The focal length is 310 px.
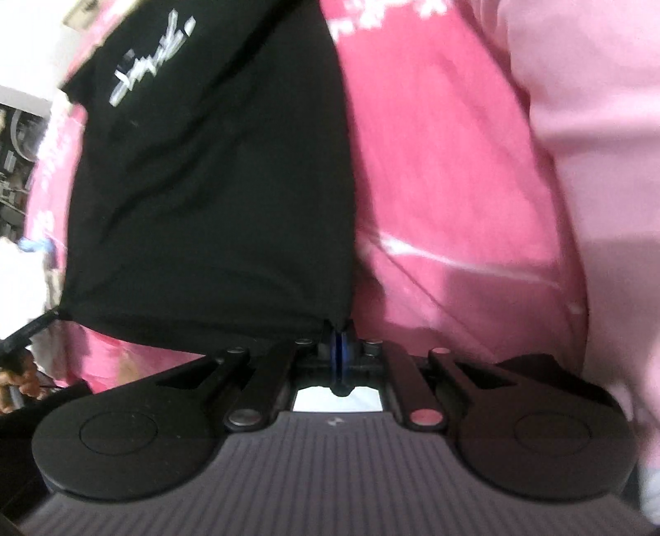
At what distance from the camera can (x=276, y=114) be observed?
0.186 metres

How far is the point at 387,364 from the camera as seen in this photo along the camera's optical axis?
86mm

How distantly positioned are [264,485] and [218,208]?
7.73 inches

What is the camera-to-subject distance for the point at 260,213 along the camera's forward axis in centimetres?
19.2

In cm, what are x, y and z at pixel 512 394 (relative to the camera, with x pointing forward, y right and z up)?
(6.2, 4.3, -3.2)

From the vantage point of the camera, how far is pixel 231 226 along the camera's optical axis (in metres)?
0.200

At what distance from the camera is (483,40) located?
0.144m

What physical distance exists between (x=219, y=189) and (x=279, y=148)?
55mm

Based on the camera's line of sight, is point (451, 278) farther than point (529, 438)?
Yes

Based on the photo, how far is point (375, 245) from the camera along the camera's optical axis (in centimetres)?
17.6

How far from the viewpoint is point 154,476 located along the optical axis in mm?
36

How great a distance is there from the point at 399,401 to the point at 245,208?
0.166 m

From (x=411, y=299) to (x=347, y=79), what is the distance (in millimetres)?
147

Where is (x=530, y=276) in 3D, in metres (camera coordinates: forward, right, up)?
(0.146, 0.107, -0.007)

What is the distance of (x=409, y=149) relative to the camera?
170 millimetres

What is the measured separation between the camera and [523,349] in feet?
0.489

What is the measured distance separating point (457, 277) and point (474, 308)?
0.066 ft

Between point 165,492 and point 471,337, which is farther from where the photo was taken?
point 471,337

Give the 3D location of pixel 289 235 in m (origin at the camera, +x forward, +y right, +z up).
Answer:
(0.181, -0.027, 0.017)

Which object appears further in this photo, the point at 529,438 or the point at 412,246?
the point at 412,246

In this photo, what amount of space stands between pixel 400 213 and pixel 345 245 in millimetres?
37
